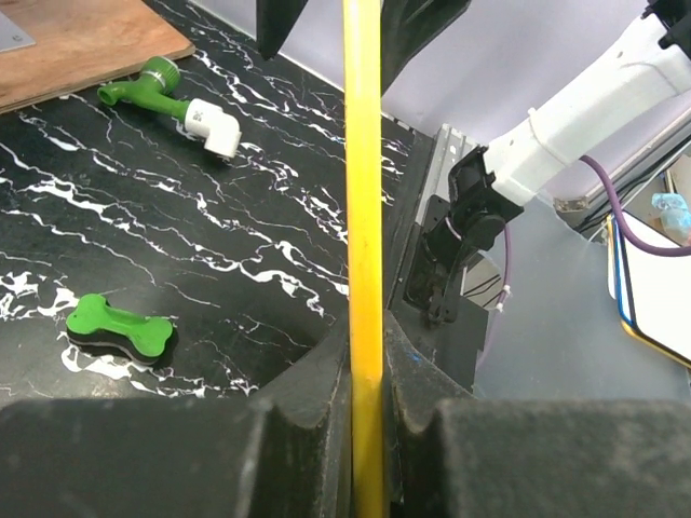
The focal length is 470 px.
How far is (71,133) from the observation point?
48.6 cm

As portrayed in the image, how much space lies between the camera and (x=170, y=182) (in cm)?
50.1

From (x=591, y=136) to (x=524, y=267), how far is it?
0.285 metres

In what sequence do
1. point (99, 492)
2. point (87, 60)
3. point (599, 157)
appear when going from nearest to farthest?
1. point (99, 492)
2. point (87, 60)
3. point (599, 157)

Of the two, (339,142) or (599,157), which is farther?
(599,157)

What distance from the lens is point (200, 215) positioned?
1.617 feet

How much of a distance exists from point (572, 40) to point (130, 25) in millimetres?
593

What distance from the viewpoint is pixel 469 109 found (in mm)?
760

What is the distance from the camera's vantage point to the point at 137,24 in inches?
23.69

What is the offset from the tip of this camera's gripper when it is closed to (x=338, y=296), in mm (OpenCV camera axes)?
(-14, 21, 358)

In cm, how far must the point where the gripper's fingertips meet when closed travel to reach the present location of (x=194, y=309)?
31.9

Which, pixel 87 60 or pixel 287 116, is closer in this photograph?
pixel 87 60

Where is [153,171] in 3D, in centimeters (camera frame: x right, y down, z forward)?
(-20.0, -9.2, 50.1)

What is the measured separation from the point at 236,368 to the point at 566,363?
42.7cm

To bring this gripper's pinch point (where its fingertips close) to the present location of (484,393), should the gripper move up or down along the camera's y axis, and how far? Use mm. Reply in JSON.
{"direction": "down", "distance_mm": 131}

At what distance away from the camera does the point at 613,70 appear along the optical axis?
381 millimetres

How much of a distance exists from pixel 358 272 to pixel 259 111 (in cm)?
58.1

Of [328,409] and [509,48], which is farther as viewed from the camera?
[509,48]

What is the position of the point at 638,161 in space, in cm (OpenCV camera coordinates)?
(47.1, -15.7, 71.8)

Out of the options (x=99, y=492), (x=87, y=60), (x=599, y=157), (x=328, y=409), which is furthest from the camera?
(x=599, y=157)

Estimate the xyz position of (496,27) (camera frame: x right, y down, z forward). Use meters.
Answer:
(0.217, -0.333, 0.658)

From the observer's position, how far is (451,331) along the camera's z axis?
544mm

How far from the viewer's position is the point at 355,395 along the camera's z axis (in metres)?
0.094

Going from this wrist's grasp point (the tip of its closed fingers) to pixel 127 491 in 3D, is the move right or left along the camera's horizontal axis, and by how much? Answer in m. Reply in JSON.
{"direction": "left", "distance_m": 0.021}

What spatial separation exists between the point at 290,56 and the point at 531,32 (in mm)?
359

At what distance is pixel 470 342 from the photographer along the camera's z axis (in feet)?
1.797

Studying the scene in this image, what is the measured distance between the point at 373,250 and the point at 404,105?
74.5cm
